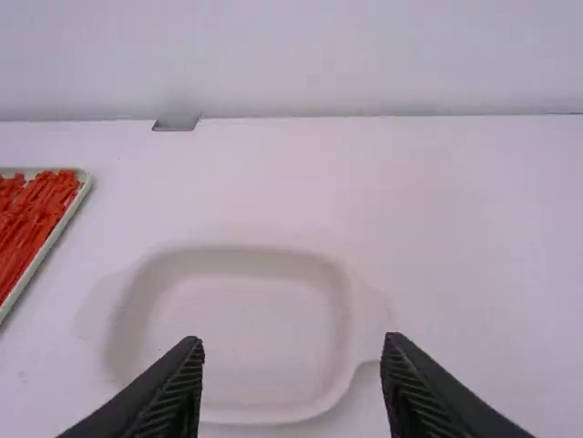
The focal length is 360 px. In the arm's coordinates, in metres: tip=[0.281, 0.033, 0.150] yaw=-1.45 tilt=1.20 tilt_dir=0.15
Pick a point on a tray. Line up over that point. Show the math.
Tray: at (66, 216)
Spot straight below the gripper: below the image
Error right in the image ~ -0.264 m
Error up in the image ~ 0.232 m
Image right, in the arm's axes = (cos(yaw), sin(yaw)) = (cos(-1.45), sin(-1.45)) = (0.121, -0.993)
Image up, in the arm's axes = (-sin(yaw), cos(yaw)) = (0.993, 0.121)
Move = error right * image right + error up * image up = -0.264 * (0.121, -0.993) + 0.232 * (0.993, 0.121) = (0.198, 0.290) m
Target = tip + move = (0.281, 0.033) + (0.198, 0.290) = (0.479, 0.323) m
Distance to move = sqrt(0.198**2 + 0.290**2) = 0.351 m
Lined up before the move (within 0.02 m)? 0.351 >= 0.02, so no
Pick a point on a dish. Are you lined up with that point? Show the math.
Dish: at (238, 311)
Spot straight below the gripper: below the image
Error right in the image ~ -0.062 m
Error up in the image ~ 0.115 m
Image right, in the arm's axes = (cos(yaw), sin(yaw)) = (cos(-1.45), sin(-1.45)) = (0.121, -0.993)
Image up, in the arm's axes = (-sin(yaw), cos(yaw)) = (0.993, 0.121)
Move = error right * image right + error up * image up = -0.062 * (0.121, -0.993) + 0.115 * (0.993, 0.121) = (0.107, 0.075) m
Target = tip + move = (0.281, 0.033) + (0.107, 0.075) = (0.388, 0.108) m
Distance to move = sqrt(0.107**2 + 0.075**2) = 0.131 m
Lined up (within 0.02 m)? 0.131 >= 0.02, so no
